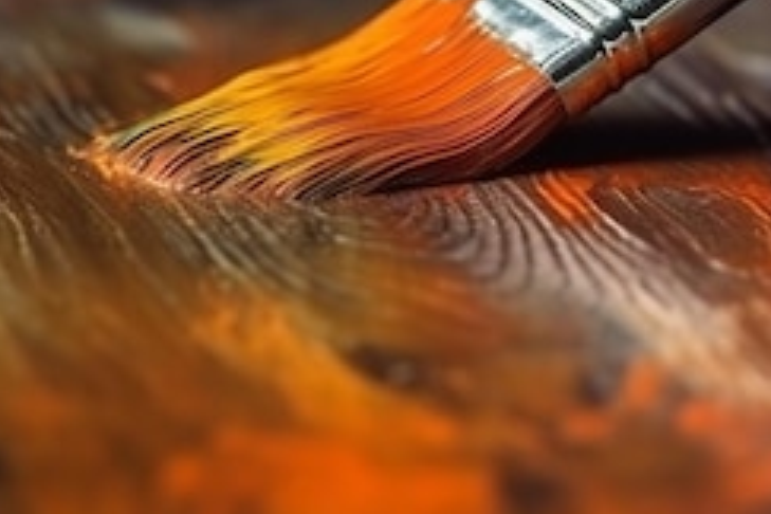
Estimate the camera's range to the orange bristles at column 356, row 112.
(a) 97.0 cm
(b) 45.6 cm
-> b
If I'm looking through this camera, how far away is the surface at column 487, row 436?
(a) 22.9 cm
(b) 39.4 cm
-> b
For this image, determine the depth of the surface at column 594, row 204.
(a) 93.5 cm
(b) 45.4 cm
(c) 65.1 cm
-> b
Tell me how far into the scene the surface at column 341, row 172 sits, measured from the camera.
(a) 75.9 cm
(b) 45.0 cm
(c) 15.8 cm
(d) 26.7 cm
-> b
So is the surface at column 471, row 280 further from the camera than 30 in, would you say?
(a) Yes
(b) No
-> b
